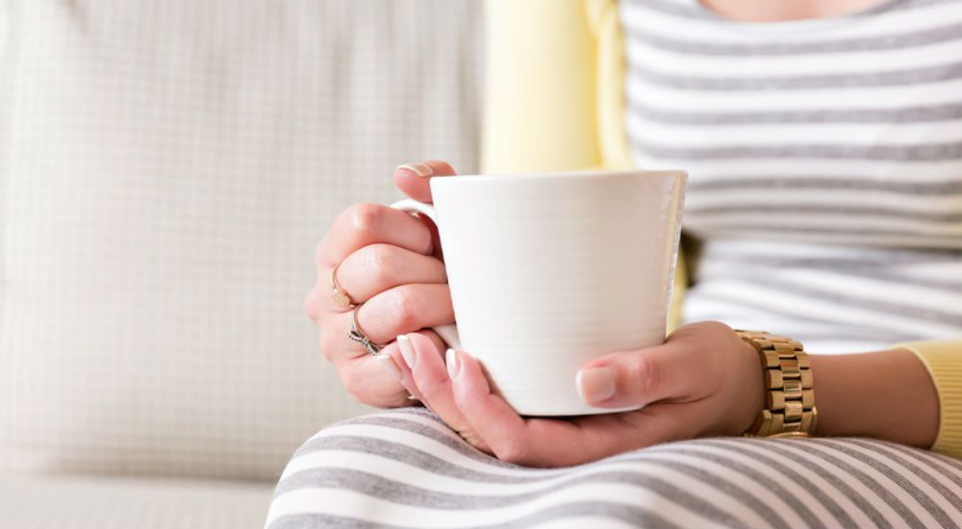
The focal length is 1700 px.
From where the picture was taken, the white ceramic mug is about 62 centimetres away.
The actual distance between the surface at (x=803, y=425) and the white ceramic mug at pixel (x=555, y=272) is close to 16 centimetres.
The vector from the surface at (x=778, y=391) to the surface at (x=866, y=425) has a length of 7 centimetres.
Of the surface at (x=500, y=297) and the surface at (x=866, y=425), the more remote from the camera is the surface at (x=866, y=425).
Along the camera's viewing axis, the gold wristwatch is 70 centimetres out.
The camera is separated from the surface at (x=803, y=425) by 71 centimetres.
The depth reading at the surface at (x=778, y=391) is 70 centimetres.
